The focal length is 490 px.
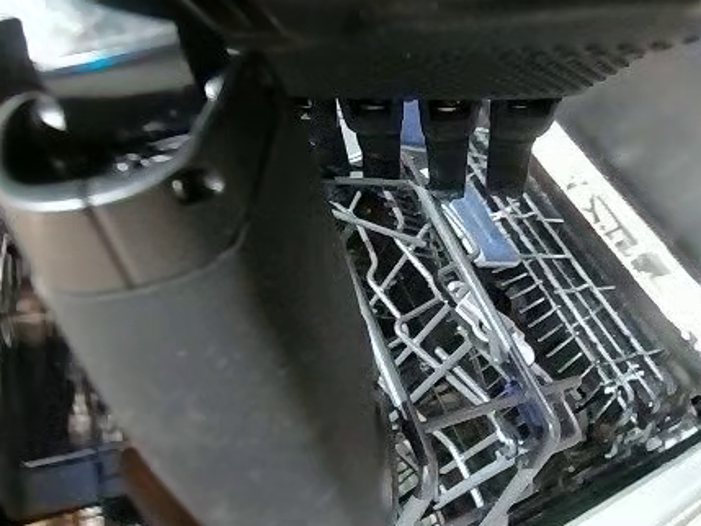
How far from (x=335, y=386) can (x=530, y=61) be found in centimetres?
5.0

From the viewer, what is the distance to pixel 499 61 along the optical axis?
0.064 m

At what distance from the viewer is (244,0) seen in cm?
5.1

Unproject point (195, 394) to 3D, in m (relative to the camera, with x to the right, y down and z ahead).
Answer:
(-0.017, 0.014, 0.055)

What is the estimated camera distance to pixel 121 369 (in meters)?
0.053

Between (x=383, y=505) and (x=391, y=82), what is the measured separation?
0.071 meters

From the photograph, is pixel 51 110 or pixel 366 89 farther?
pixel 366 89

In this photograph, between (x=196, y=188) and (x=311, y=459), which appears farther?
(x=311, y=459)

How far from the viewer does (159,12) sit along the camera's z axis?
0.163ft

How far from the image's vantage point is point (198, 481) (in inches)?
2.54

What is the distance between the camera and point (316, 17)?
0.054m

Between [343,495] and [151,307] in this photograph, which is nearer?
[151,307]

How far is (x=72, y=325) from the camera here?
0.051 m

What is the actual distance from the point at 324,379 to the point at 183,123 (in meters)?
0.034

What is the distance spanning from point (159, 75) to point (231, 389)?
0.032 metres

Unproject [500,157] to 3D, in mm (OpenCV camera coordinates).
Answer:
(42, -30, 137)

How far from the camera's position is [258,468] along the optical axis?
2.54 inches

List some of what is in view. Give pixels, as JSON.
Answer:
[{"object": "wire rack", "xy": [494, 335]}]
